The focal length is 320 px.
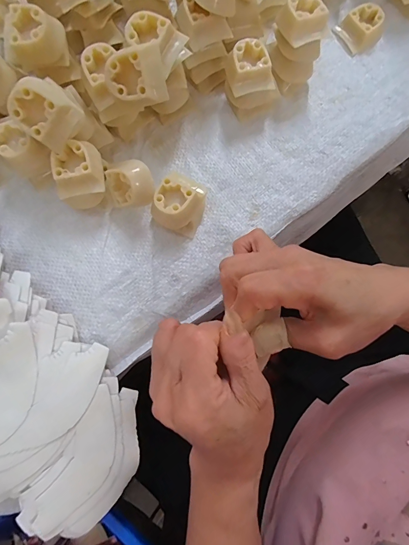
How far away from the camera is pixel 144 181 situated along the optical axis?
0.253 metres

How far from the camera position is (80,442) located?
24.9 cm

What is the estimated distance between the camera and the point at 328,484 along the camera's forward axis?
23.8cm

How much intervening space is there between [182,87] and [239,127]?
0.067m

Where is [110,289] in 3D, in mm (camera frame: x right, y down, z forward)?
(-81, 15, 273)

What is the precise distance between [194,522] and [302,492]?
0.309 feet

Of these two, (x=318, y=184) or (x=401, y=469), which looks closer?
(x=401, y=469)

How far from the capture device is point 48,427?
241 millimetres

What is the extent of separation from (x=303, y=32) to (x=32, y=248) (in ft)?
0.970

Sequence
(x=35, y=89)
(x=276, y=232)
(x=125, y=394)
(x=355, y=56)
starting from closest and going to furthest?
(x=35, y=89) < (x=125, y=394) < (x=276, y=232) < (x=355, y=56)

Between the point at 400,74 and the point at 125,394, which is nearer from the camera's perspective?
the point at 125,394

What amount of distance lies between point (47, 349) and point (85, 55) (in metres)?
0.231

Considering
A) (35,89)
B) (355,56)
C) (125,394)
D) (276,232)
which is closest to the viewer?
(35,89)

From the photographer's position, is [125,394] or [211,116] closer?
[125,394]

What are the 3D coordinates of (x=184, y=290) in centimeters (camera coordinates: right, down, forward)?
(-1.7, 1.6, 27.7)

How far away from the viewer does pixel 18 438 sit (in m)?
0.239

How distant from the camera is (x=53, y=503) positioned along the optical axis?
24.8 cm

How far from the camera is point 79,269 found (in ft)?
0.909

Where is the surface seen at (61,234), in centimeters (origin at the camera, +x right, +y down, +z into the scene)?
(-12.9, -3.5, 28.6)

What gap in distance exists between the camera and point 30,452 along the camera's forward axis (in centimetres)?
23.9

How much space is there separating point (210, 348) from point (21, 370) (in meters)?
0.163

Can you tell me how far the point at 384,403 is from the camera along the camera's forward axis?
0.889ft

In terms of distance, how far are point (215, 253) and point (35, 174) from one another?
166 millimetres
